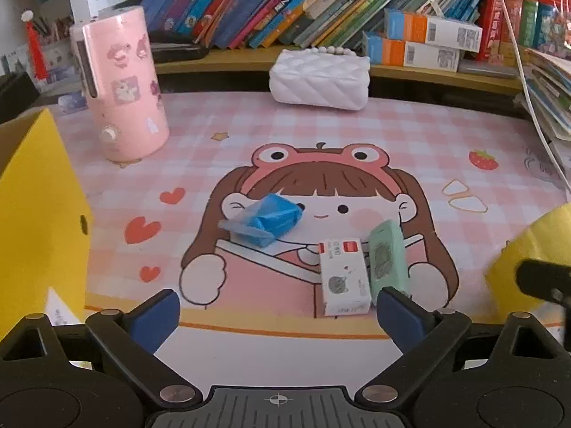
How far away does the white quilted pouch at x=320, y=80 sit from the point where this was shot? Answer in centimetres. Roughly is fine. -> The depth is 39 centimetres.
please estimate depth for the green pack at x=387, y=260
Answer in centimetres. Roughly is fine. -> Close to 22 centimetres.
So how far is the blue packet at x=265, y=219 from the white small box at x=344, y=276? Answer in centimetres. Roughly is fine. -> Roughly 7 centimetres.
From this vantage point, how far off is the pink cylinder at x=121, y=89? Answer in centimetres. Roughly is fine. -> Around 31 centimetres.
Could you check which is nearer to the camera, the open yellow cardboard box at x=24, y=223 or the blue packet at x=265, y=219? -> I'd say the open yellow cardboard box.
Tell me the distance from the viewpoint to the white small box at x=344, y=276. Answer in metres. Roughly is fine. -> That's 0.22 metres.
